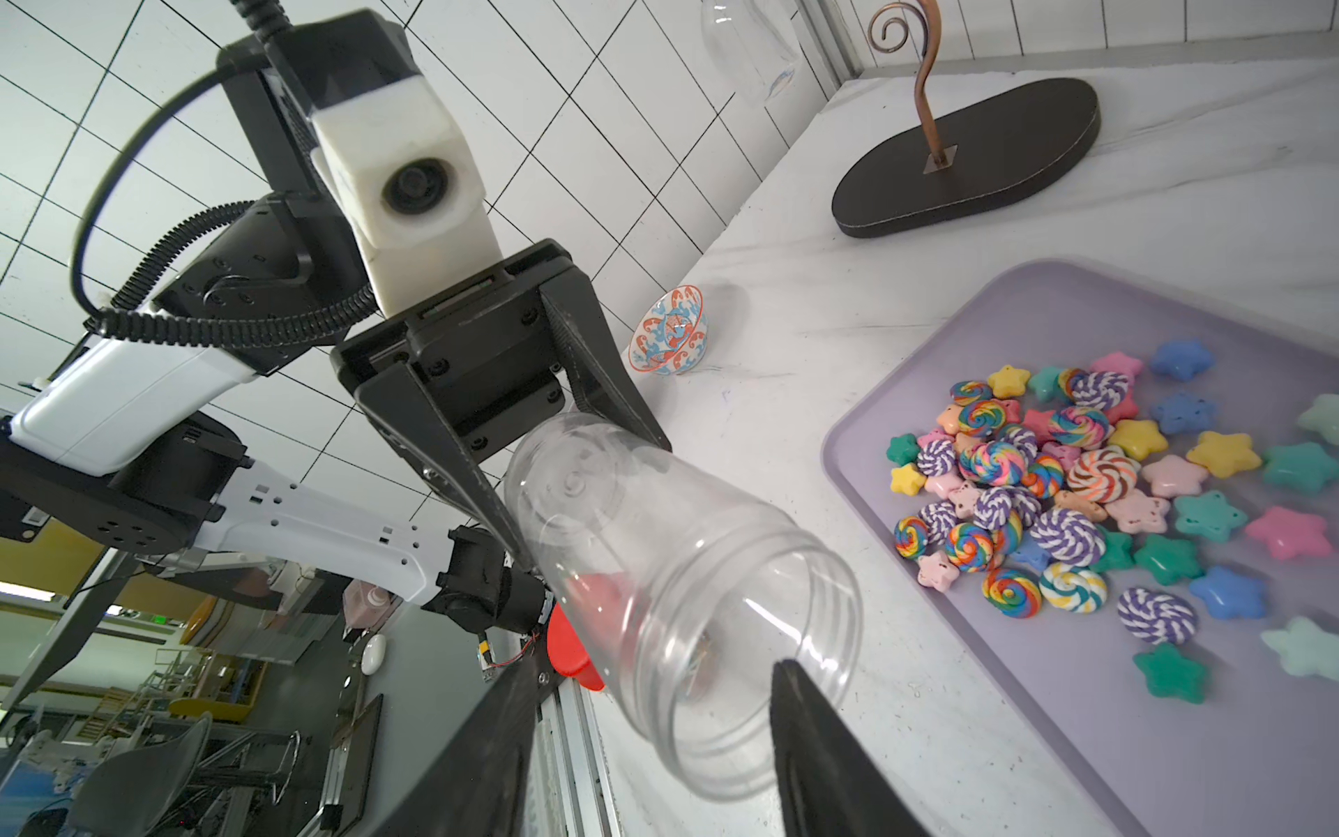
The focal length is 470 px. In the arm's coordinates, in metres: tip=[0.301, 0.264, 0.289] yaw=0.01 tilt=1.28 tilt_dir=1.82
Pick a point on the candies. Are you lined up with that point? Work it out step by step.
Candies: at (1073, 492)
Where the gripper would land, going straight down: (970, 804)
Gap right in the image ≈ 0.111 m
Gap up in the image ≈ 0.126 m
Image right, in the arm's axes = (cos(yaw), sin(yaw)) = (cos(0.01), sin(0.01)) = (1.000, 0.010)
Image up, in the arm's axes = (-sin(yaw), cos(yaw)) = (-0.010, 1.000)
Move = gap right · image right + gap up · image up = 0.111 · (1.000, 0.010) + 0.126 · (-0.010, 1.000) = (0.110, 0.127) m
New position = tip + move = (0.301, 0.264) + (0.110, 0.127) = (0.411, 0.391) m
Length of the move = √(0.110² + 0.127²) = 0.168 m
Lined up (within 0.02 m)? 0.168 ≥ 0.02, so no
